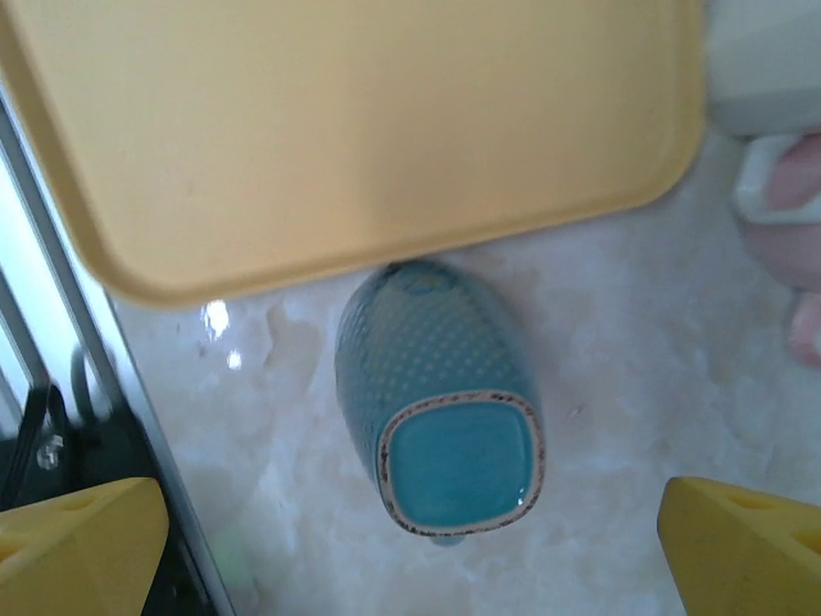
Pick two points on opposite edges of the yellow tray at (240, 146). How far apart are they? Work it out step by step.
Real size ≈ 27.2 cm
Edge pixels: (35, 152), (694, 152)
Apparent size = 694 − 35 = 659 px
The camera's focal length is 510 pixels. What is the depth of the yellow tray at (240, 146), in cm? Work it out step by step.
Depth = focal length × real size / apparent size = 510 × 27.2 / 659 = 21.1 cm
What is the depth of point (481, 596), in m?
0.299
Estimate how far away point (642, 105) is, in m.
0.218
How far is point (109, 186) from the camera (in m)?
0.207
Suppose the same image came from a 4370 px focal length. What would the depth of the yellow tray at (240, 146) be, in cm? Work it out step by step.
Depth = focal length × real size / apparent size = 4370 × 27.2 / 659 = 180.4 cm
